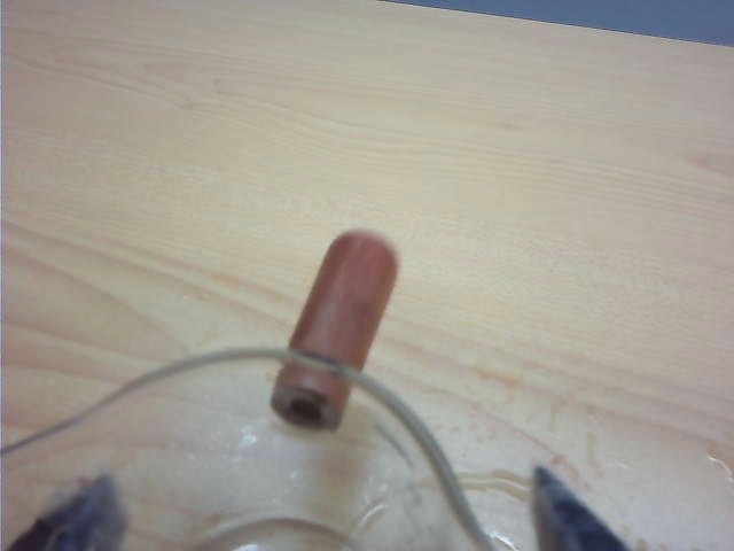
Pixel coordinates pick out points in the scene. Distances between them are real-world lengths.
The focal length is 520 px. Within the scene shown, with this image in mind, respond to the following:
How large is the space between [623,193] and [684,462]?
13.0 cm

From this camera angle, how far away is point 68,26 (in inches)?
14.00

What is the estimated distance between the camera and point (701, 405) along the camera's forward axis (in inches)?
5.85

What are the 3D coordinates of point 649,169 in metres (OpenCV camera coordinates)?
(0.130, -0.049, 0.247)

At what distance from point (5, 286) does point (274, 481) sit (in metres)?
0.116

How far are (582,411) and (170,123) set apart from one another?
0.738 feet

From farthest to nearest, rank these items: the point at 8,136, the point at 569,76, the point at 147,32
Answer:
1. the point at 147,32
2. the point at 569,76
3. the point at 8,136

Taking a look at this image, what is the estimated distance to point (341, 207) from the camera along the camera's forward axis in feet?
0.698

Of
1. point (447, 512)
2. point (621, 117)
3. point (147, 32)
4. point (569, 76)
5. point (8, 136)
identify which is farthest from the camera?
point (147, 32)

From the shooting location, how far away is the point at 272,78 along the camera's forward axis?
0.306 m

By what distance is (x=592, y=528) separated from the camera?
79mm

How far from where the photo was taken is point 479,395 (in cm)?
14.7

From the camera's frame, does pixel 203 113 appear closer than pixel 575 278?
No

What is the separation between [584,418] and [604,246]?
0.082 m

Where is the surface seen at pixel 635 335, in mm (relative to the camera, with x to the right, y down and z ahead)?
(84, 20, 167)

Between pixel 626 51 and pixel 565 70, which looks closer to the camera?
pixel 565 70

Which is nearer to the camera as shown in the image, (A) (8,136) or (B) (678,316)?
(B) (678,316)

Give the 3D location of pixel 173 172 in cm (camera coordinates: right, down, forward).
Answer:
(-8.6, -4.4, 22.6)

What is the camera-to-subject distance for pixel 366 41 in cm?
36.0

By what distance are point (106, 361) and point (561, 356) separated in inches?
5.29

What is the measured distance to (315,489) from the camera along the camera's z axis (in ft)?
0.412

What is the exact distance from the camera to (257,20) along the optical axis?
1.257ft

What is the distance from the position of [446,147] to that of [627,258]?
100 millimetres
